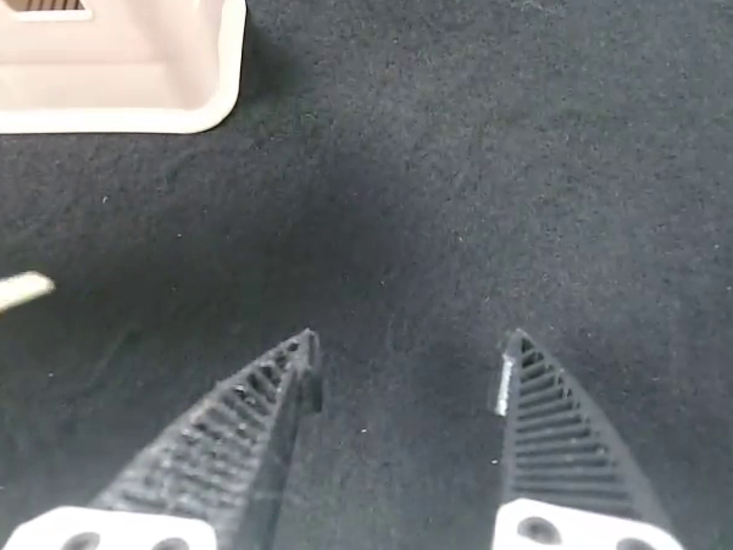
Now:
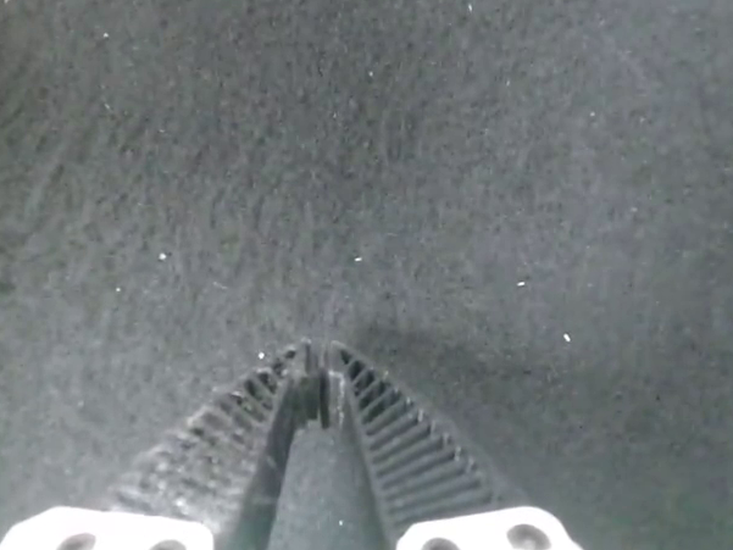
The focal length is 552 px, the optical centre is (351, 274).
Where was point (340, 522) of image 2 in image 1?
out of view
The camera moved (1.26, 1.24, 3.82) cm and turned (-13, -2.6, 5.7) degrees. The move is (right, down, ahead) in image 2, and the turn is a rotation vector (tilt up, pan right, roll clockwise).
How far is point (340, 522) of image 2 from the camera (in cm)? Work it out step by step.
In image 1: out of view, so can't triangulate
Estimated depth ≈ 12.6 cm
